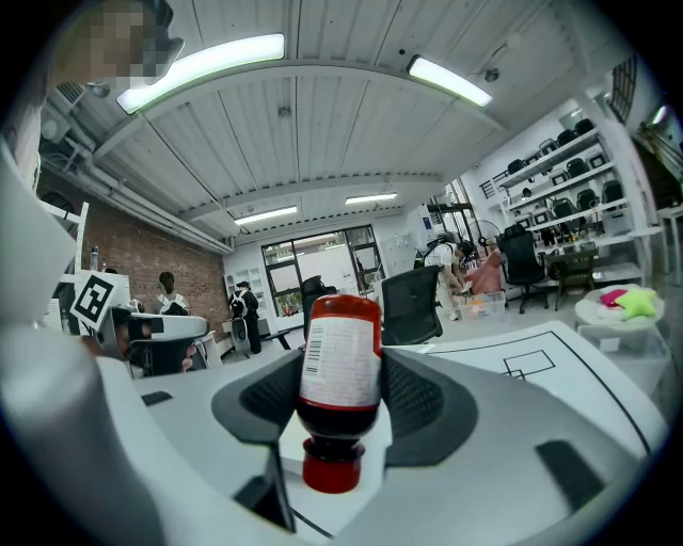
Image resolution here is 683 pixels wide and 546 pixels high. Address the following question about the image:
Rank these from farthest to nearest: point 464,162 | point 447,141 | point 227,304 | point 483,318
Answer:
point 227,304 → point 464,162 → point 447,141 → point 483,318

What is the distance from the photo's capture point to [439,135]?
6.221 feet

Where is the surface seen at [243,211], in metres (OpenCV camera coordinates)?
(-2.010, -1.200, 2.886)

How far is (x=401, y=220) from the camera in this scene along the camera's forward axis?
14.325 ft

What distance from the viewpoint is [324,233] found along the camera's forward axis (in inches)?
164.17

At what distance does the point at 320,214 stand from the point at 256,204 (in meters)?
1.71

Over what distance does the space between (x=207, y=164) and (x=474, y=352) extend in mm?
2843

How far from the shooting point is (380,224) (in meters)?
4.32

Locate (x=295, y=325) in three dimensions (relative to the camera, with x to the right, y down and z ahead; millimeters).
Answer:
(-1212, 1427, 3921)

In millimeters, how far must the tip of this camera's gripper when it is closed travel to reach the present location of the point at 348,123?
2381

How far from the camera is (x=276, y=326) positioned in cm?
382.6

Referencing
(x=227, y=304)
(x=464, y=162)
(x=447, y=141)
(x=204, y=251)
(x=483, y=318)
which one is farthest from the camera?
(x=227, y=304)

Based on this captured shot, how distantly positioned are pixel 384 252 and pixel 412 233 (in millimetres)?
1052

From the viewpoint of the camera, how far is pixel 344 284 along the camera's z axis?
412.7 centimetres

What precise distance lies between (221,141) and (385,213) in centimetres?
405.3

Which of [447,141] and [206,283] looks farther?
[206,283]

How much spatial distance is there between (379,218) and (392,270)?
1507mm

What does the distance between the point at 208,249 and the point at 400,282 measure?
422.6 cm

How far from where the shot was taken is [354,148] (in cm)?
207.4

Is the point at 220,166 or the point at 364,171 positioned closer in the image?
the point at 220,166

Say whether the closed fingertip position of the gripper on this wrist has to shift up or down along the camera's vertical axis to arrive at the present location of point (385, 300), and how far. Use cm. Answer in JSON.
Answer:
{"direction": "down", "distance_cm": 15.0}

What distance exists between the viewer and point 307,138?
1690mm

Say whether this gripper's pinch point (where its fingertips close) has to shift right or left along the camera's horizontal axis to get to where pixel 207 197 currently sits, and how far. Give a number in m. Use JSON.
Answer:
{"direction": "left", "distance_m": 2.222}

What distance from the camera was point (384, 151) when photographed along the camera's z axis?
224.0 cm

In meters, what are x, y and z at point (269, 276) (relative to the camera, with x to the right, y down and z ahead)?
(-1.862, 0.165, 3.906)

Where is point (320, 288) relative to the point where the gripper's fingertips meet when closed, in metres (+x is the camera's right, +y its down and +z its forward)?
(-0.185, 0.108, 1.305)

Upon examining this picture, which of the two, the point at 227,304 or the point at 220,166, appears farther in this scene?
the point at 227,304
